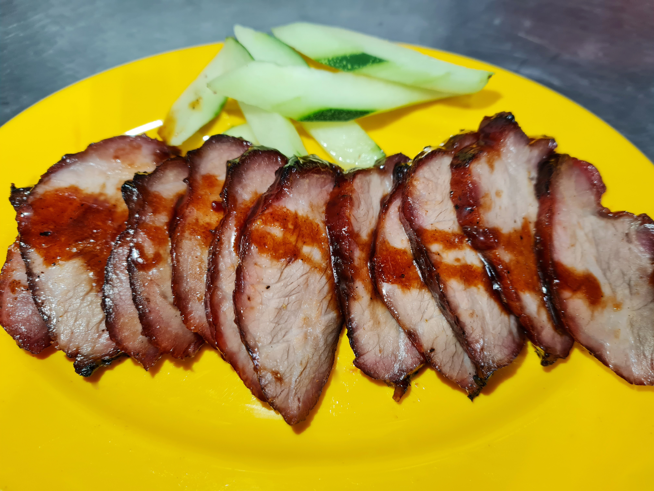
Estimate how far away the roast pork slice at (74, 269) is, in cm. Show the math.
Endpoints: (143, 135), (78, 373)
Physical size ≈ 8.2 cm
Apparent size = sqrt((143 - 78)^2 + (373 - 135)^2) = 247 px
Focal length ≈ 490 px
Distance = focal length * physical size / apparent size = 490 * 8.2 / 247 = 16.3 cm
